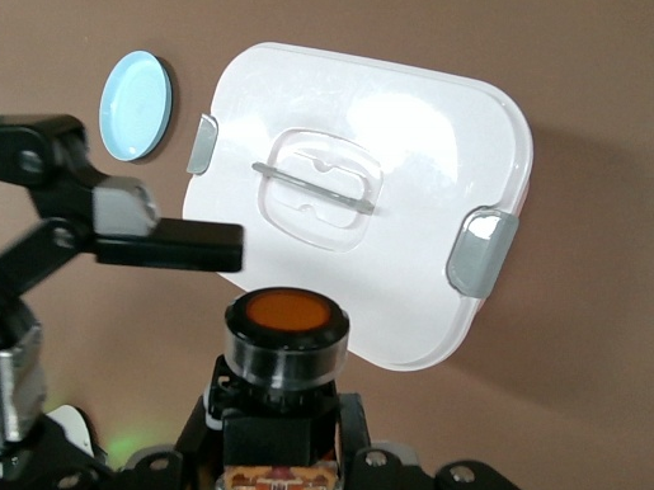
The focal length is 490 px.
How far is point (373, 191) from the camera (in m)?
0.411
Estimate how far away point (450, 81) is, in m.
0.377
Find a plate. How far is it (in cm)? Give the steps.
Position in the image: (137, 93)
Opposite edges: (124, 161), (146, 52)
Size in the image = √((146 − 124)² + (161 − 52)²) = 111 px
Actual size ≈ 18.3 cm
Distance = focal length × actual size / size in the image = 490 × 18.3 / 111 = 80.8 cm
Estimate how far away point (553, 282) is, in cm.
46.6
